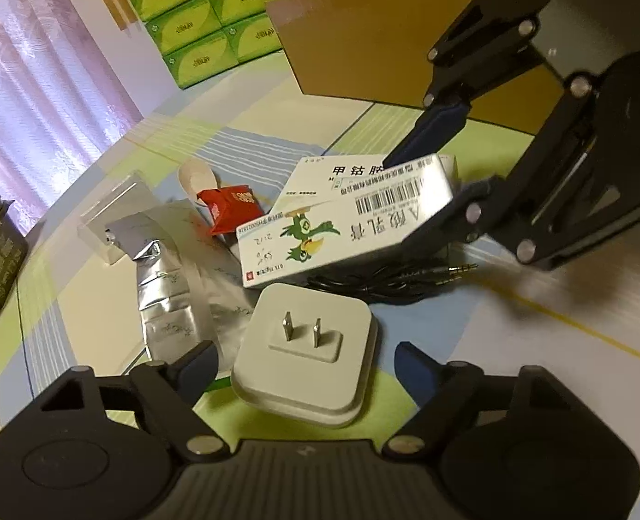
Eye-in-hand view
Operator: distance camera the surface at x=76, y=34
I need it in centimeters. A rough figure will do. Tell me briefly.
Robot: From where the picture was taken, the surface at x=76, y=34 is about 77 centimeters away.
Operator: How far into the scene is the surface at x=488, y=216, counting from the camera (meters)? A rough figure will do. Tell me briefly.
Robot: The distance from the camera to the surface at x=488, y=216 is 0.11 meters.
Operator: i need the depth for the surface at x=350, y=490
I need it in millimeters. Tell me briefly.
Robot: Relative to the camera, the surface at x=350, y=490 sits at a depth of 49 millimeters.
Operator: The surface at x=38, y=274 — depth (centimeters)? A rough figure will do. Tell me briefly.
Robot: The camera is separated from the surface at x=38, y=274 by 35 centimeters.
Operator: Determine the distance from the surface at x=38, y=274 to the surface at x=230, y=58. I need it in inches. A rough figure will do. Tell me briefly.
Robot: Taking depth into account, the surface at x=38, y=274 and the surface at x=230, y=58 are 19 inches apart.
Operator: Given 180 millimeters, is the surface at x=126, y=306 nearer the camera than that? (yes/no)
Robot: No.
